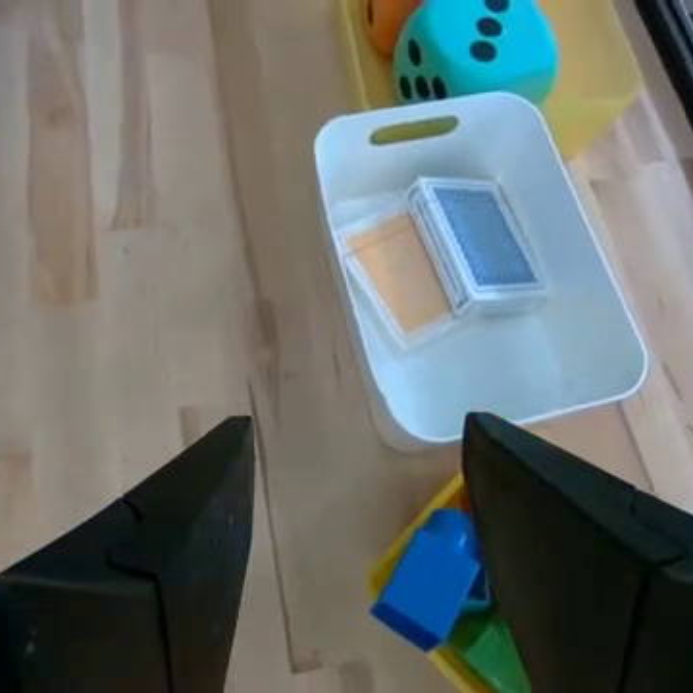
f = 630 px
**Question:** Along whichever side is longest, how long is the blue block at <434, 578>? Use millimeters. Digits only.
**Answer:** 46

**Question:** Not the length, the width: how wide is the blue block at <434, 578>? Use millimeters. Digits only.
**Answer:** 32

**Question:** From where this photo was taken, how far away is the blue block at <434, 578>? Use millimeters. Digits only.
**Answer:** 271

